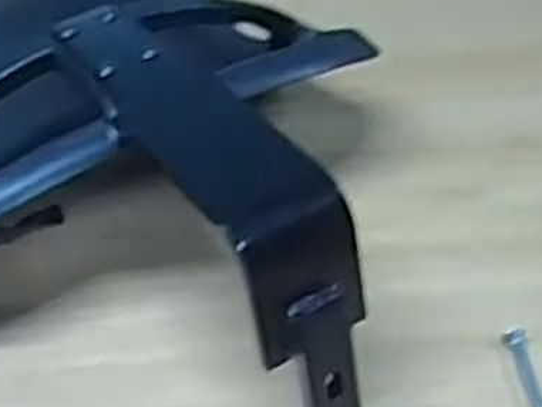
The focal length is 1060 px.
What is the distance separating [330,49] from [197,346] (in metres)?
0.262

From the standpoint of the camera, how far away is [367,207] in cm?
86.0

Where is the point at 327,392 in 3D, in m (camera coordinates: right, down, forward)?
(0.035, 0.116, 0.654)

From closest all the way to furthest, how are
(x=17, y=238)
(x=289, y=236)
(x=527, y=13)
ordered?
1. (x=289, y=236)
2. (x=17, y=238)
3. (x=527, y=13)

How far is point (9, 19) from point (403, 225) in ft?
1.414

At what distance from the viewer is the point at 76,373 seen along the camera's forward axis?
74.3 centimetres

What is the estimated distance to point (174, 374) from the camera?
737 mm

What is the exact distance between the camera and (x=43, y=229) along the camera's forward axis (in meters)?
0.815

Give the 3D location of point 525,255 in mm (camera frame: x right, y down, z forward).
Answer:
(196, 40, 835)

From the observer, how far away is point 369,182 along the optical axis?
868mm

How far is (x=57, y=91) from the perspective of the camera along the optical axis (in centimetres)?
77.2

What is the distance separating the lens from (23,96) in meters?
0.772

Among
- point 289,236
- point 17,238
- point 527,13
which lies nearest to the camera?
point 289,236

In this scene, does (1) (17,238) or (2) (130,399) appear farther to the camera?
(1) (17,238)

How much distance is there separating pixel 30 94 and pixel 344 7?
1.582 ft

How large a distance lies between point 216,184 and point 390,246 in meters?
0.263

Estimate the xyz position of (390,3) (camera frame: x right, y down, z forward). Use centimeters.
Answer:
(12.8, -21.5, 114.9)

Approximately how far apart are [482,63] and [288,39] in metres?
0.295

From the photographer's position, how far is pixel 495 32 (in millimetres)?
1126

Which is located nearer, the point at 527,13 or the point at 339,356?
the point at 339,356

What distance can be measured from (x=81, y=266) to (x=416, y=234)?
26.6cm

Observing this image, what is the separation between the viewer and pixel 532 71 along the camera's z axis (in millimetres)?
1116

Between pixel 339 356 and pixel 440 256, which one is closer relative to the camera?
pixel 339 356
